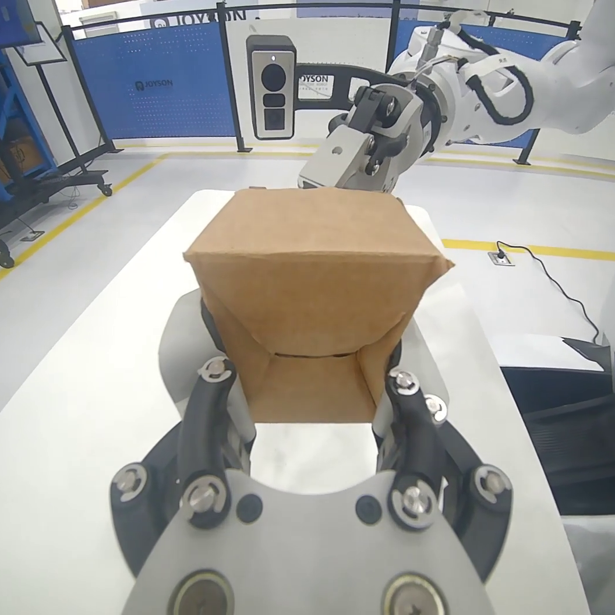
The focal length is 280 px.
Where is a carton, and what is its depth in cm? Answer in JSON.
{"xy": [314, 273], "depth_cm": 8.2}
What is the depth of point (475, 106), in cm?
23.7
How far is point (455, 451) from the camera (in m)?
0.08
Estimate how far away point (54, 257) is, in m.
1.58
